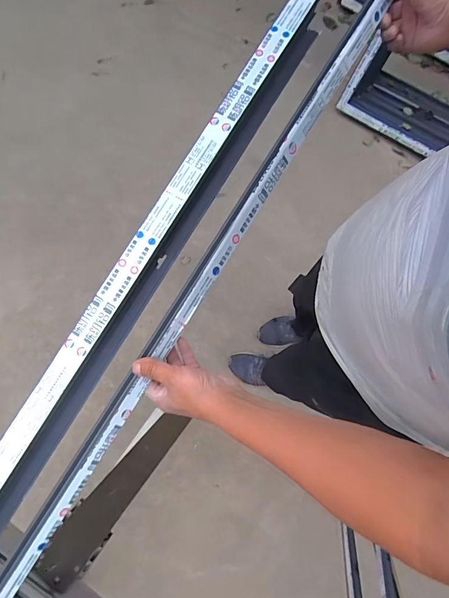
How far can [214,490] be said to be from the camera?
1326 mm

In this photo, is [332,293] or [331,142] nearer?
[332,293]

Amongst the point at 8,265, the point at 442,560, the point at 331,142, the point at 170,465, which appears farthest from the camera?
the point at 331,142

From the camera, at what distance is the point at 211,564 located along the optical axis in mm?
1267

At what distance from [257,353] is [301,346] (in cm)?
46.8

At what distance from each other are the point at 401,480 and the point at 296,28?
2.415ft

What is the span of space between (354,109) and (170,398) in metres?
1.655

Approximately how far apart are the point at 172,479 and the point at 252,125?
118.6cm

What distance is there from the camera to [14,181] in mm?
1590

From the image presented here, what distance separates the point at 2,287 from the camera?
1.417 m

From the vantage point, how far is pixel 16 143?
4.953 feet

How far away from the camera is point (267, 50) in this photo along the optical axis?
0.653m

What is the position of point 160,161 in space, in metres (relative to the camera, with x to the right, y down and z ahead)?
(-0.306, -0.629, 1.638)

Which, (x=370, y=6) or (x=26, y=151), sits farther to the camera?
(x=26, y=151)

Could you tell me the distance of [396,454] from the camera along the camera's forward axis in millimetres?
332

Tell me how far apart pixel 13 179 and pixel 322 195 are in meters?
1.414

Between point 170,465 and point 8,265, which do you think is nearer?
point 170,465

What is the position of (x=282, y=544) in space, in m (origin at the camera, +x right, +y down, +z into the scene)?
(0.199, 0.889, 1.315)

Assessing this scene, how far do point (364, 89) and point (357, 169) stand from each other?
33.5 centimetres

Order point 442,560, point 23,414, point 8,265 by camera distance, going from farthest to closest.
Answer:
1. point 8,265
2. point 23,414
3. point 442,560

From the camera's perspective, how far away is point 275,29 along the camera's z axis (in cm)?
66.3

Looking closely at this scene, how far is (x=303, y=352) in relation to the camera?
949mm

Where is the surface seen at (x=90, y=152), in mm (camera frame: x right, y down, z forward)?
(-653, -698, 1672)
